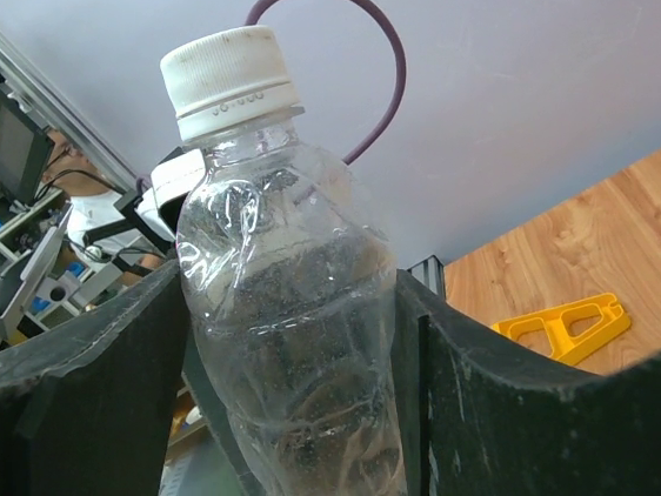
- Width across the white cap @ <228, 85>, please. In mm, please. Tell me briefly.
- Probably around 29 mm.
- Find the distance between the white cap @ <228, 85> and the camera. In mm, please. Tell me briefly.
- Approximately 118 mm.
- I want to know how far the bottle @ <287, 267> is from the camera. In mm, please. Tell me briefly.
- Depth: 117 mm.
